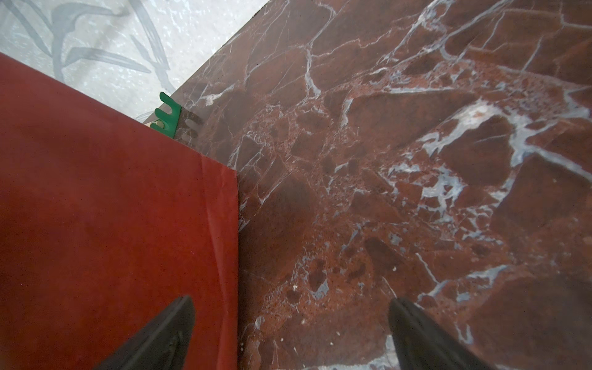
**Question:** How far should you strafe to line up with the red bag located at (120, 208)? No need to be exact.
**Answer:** Left by 11 centimetres.

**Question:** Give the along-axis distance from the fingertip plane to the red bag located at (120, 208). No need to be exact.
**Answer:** 5 centimetres.

